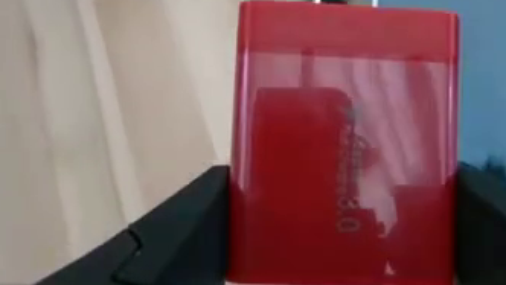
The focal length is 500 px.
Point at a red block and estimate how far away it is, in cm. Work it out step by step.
Pixel: (345, 153)
Endpoints: (234, 141), (455, 148)
Apparent span = √((455 - 234)² + (148 - 141)²) = 221 px
Actual span ≈ 4.4 cm
Depth = focal length × actual span / apparent span = 500 × 4.4 / 221 = 10.0 cm
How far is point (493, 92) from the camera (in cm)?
131.1
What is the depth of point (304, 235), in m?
0.094
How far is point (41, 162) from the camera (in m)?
0.296
